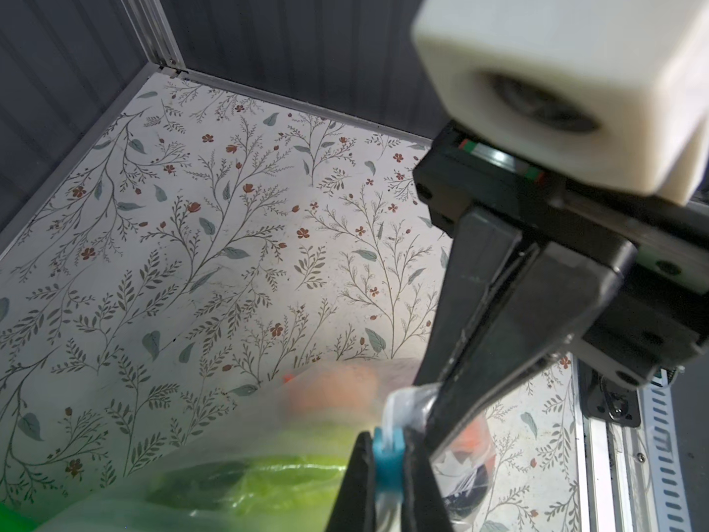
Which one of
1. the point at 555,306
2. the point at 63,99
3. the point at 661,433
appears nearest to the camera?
the point at 555,306

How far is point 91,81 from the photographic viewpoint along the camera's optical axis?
0.528 meters

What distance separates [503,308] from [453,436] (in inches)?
1.56

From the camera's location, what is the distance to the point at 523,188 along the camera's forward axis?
3.91 inches

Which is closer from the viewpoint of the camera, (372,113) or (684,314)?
(684,314)

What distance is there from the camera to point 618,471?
0.361 m

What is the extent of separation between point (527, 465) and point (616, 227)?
0.368 meters

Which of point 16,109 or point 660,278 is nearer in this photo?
point 660,278

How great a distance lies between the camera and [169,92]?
558mm

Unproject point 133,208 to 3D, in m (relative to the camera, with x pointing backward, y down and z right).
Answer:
(-0.469, -0.071, -0.289)

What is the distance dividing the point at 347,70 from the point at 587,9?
0.589m

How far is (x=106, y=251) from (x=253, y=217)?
0.579 ft

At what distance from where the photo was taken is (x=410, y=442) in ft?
0.281

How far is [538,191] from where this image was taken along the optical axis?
9.7cm

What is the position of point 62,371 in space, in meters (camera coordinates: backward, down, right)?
(-0.383, 0.103, -0.304)

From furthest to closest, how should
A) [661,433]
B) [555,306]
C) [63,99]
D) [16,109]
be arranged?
[63,99]
[16,109]
[661,433]
[555,306]

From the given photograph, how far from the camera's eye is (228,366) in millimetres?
391

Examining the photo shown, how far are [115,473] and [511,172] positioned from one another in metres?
0.428

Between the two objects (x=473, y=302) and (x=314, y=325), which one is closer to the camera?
(x=473, y=302)

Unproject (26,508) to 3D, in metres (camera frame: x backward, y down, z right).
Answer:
(-0.334, 0.204, -0.294)

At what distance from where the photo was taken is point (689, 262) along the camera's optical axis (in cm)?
8.1

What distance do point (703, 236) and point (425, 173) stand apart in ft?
0.259

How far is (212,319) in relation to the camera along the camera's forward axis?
41.3 centimetres
